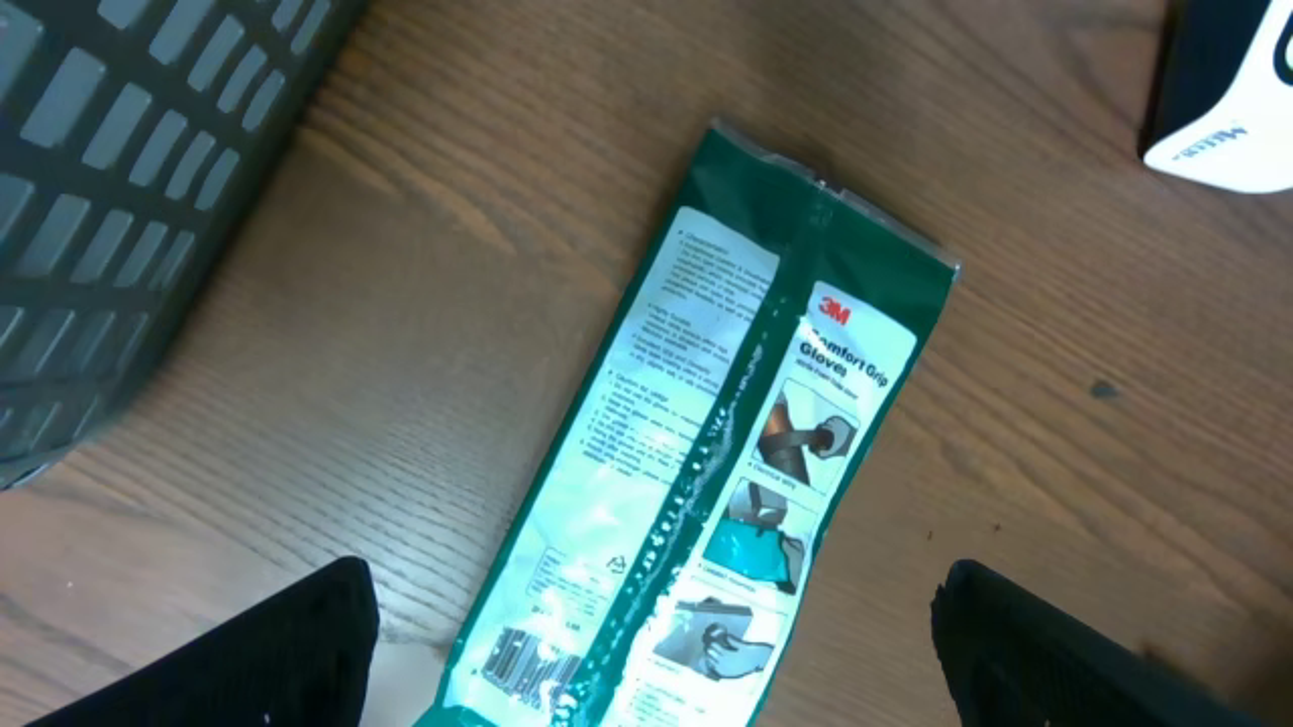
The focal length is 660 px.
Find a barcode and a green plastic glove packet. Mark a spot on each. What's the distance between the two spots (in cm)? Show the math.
Barcode: pixel (532, 669), depth ≈ 28.0 cm
Green plastic glove packet: pixel (627, 633), depth ≈ 28.1 cm
Gap across the image ≈ 4.4 cm
Depth gap = 28.1 − 28.0 = 0.1 cm
Distance = √(gap across the image² + depth gap²) = √(4.4² + 0.1²) = 4.4 cm
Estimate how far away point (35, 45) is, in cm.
15.0
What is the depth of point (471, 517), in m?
0.316
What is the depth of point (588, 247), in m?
0.324
